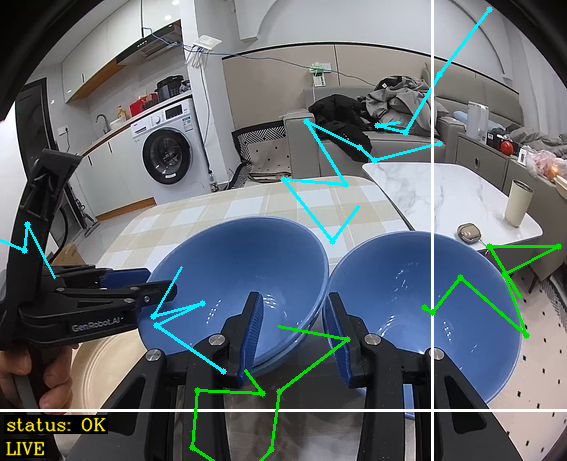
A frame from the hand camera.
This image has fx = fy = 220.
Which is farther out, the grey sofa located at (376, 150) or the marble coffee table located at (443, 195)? The grey sofa
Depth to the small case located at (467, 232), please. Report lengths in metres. 0.43 meters
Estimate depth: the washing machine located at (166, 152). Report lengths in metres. 1.65 meters
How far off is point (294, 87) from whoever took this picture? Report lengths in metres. 1.77 meters
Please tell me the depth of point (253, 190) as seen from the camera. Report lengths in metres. 0.57 meters
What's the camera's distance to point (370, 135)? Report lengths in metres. 1.42 meters
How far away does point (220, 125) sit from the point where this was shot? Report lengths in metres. 1.64 meters
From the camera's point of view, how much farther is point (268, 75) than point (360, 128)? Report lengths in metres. 0.23 meters
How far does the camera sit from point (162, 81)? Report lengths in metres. 1.40 meters
